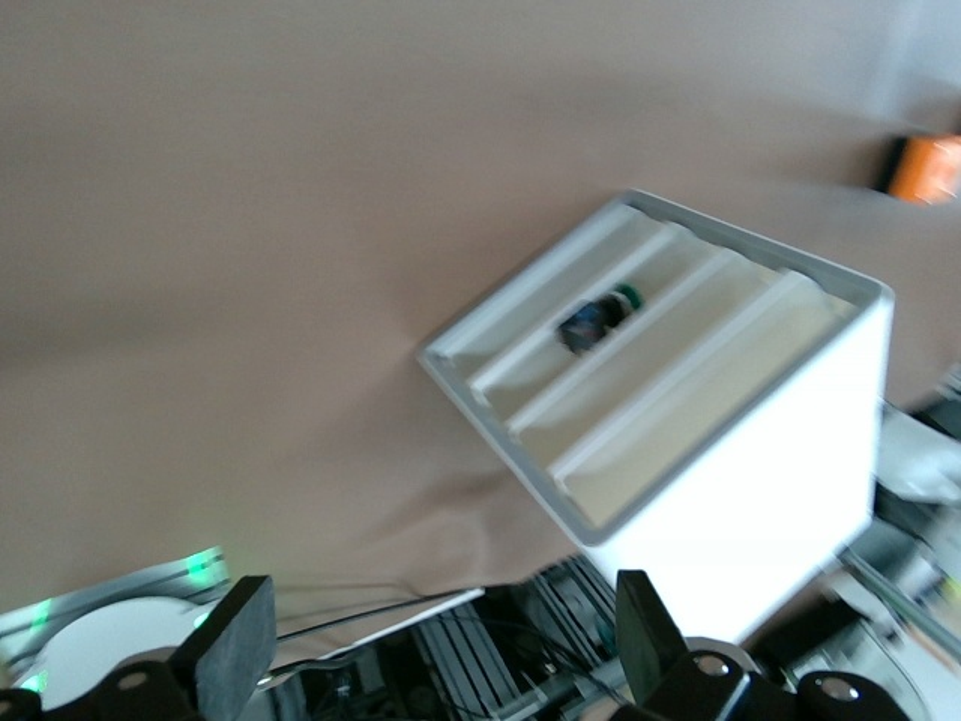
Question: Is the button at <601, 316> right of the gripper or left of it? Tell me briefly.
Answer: Right.

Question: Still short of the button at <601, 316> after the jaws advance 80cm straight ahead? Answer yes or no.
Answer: No.

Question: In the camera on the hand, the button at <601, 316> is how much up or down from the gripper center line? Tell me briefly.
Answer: Looks like 7.6cm up.

